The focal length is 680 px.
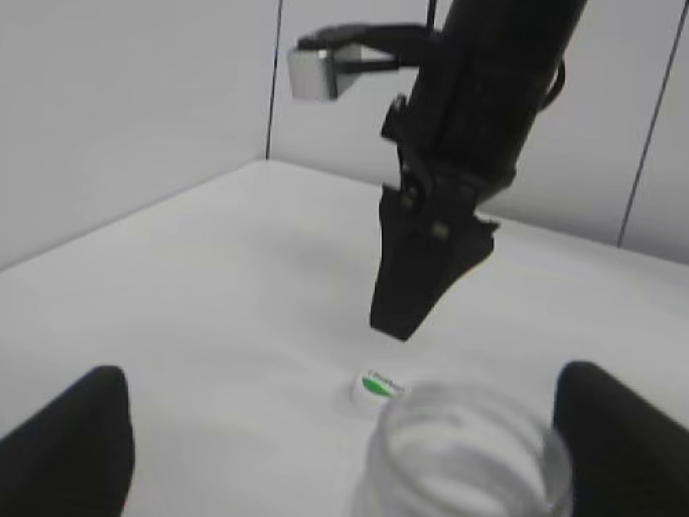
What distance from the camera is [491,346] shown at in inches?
17.78

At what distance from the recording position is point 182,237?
55.0cm

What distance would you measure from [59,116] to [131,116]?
0.078 m

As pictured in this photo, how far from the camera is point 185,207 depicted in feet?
1.995

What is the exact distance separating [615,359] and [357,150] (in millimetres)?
373

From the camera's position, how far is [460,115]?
0.299 m

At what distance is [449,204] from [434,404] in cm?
12.8

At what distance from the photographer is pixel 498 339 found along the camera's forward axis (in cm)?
46.0

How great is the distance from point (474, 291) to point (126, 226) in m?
0.285

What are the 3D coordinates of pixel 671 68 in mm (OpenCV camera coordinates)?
(294, -172, 613)

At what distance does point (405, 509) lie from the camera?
1.025 ft

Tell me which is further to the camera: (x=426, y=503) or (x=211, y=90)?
(x=211, y=90)

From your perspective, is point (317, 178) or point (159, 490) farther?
point (317, 178)

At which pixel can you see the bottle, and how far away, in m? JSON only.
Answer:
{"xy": [463, 477], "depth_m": 0.332}

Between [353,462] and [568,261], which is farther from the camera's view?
[568,261]

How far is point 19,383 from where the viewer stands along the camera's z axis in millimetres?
358

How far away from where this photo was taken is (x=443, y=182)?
30.7 cm

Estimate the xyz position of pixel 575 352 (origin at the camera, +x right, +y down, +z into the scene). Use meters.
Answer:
(0.153, 0.062, 0.461)
